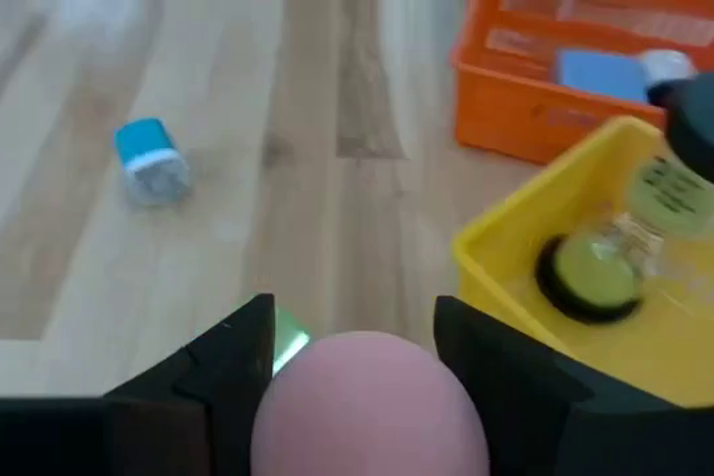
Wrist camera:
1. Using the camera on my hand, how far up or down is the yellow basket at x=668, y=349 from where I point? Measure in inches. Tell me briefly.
Around 2.1 in down, I think.
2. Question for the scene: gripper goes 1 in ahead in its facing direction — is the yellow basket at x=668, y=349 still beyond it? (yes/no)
Yes
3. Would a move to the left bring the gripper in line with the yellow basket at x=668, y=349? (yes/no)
No
